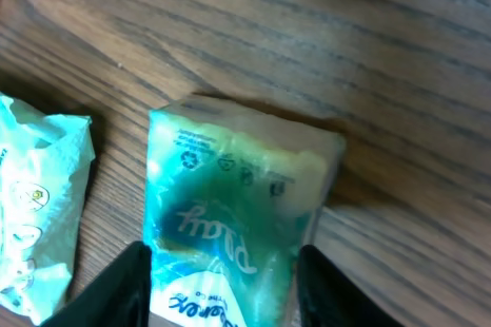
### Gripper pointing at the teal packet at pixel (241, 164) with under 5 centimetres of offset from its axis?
yes

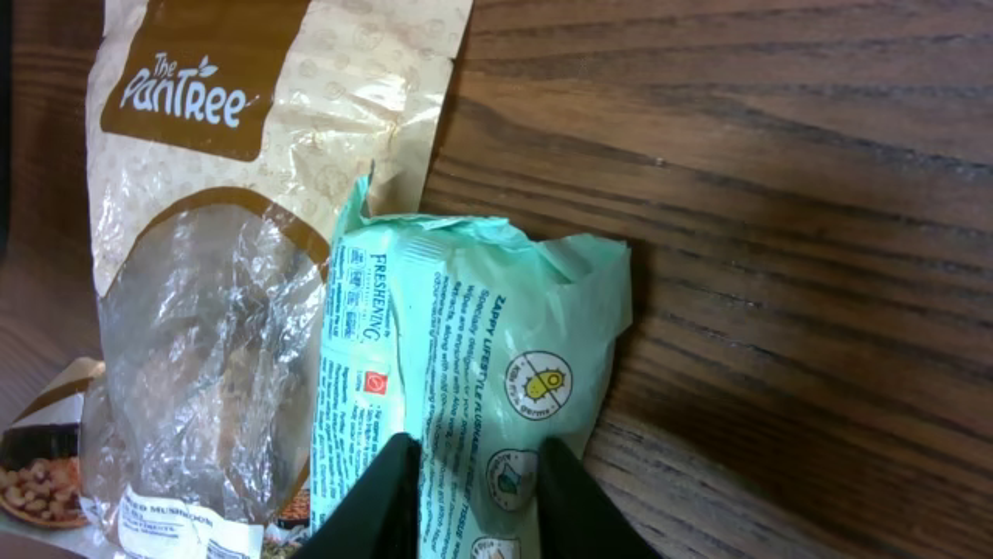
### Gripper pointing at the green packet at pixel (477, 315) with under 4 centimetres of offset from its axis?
yes

